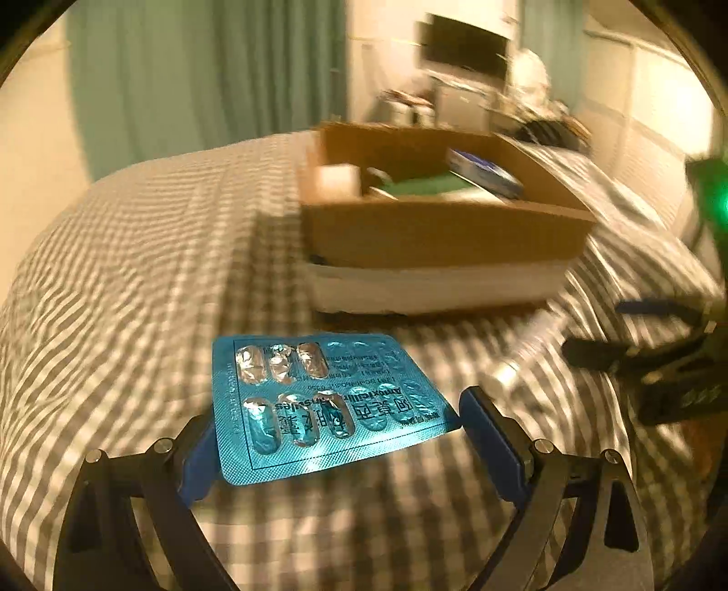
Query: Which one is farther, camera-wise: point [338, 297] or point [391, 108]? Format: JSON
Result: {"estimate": "point [391, 108]"}
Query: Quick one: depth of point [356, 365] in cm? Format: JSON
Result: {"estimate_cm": 12.3}
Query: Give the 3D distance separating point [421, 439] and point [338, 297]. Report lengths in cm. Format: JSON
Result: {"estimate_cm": 12.5}
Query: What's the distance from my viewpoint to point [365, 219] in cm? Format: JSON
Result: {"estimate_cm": 15.2}
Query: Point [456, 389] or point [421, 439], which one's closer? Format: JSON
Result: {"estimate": "point [421, 439]"}
